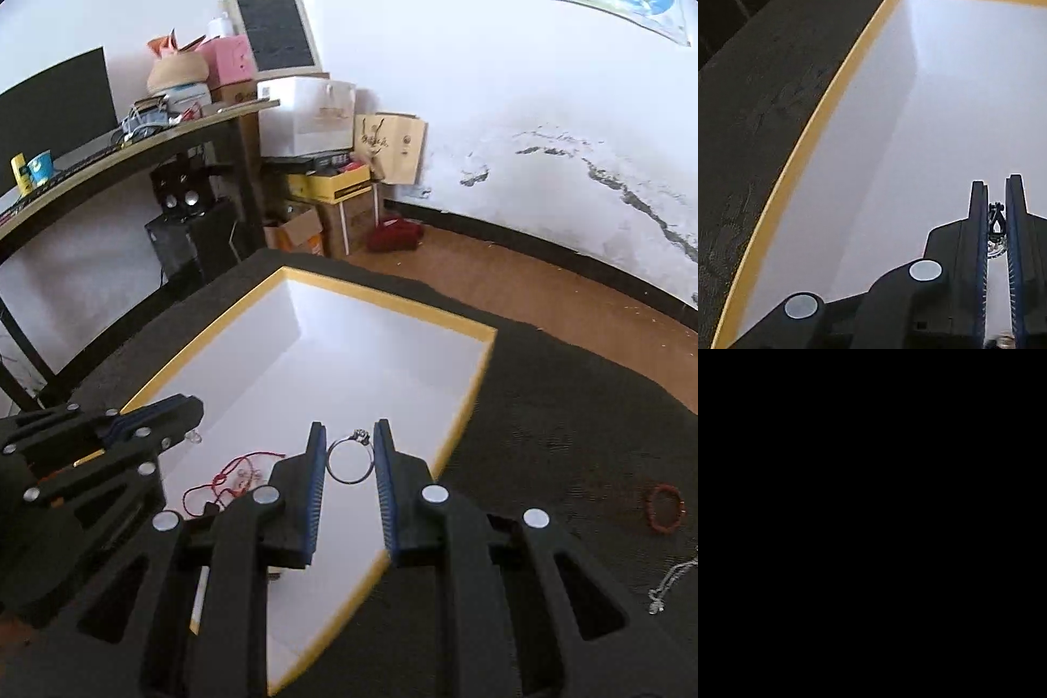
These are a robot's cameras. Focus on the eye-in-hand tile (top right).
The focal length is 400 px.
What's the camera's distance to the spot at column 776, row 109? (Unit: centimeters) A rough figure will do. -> 39 centimeters
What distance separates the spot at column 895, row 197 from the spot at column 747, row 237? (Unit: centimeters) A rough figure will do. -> 13 centimeters
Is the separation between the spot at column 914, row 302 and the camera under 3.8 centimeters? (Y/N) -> N
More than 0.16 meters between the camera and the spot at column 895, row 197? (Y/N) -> Y
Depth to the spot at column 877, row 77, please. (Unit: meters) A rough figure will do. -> 0.29 meters
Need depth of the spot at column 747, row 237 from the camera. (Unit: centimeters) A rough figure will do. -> 32 centimeters
